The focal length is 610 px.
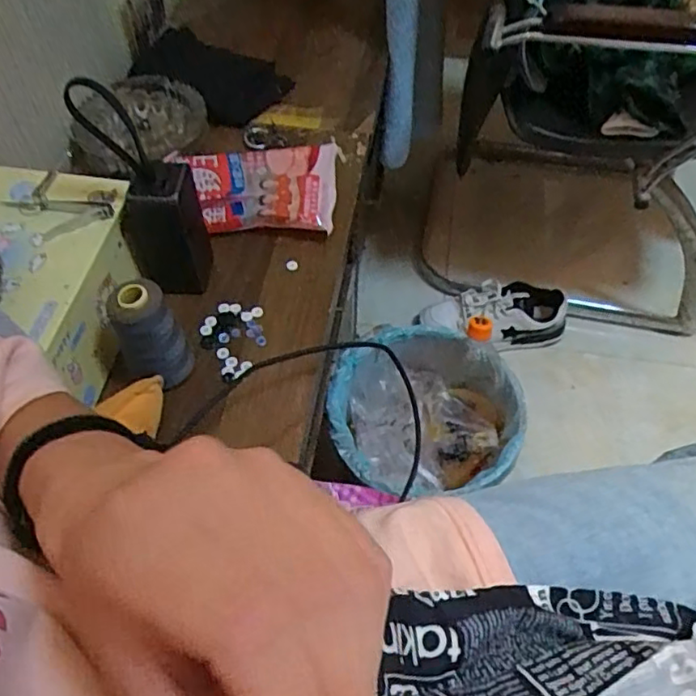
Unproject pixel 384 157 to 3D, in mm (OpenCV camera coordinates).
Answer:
(59, -314, 1003)

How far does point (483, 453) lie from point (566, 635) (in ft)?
1.521

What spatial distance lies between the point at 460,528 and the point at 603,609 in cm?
9.4

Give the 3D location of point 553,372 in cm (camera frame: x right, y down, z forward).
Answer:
(38.6, 4.6, 113.8)

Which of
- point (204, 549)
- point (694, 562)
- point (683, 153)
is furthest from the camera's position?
point (683, 153)

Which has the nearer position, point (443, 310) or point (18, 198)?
point (18, 198)

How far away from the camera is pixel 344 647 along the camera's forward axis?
0.461 feet

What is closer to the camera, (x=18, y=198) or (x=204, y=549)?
(x=204, y=549)

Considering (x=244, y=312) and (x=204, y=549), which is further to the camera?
(x=244, y=312)

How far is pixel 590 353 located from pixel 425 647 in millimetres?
964

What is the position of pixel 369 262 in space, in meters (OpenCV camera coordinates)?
(0.044, -0.177, 1.261)

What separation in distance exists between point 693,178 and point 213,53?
3.742 ft

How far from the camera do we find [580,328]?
1155mm

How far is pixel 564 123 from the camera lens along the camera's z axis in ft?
3.083

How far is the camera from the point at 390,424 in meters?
0.820

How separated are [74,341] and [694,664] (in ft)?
1.558

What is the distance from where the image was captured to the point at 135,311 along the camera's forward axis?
48.3 cm

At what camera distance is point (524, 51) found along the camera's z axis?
845 mm

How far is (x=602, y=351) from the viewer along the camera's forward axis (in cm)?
115.6

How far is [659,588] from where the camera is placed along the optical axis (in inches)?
14.76

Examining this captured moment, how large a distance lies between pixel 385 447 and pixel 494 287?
45.4cm

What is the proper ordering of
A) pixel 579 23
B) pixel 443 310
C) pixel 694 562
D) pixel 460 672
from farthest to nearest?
pixel 443 310
pixel 579 23
pixel 694 562
pixel 460 672

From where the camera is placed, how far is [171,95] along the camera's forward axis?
2.324ft
